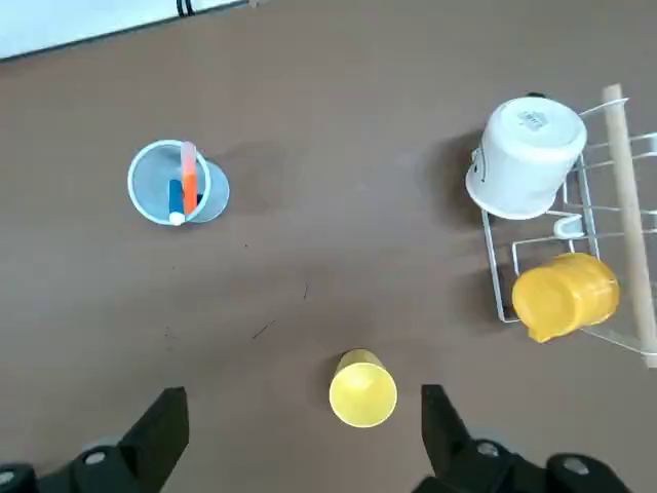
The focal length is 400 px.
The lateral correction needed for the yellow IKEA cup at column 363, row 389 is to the right.
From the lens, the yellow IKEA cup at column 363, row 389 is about 48.9 centimeters away.
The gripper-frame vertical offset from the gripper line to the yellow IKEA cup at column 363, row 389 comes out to 15.7 centimeters down.
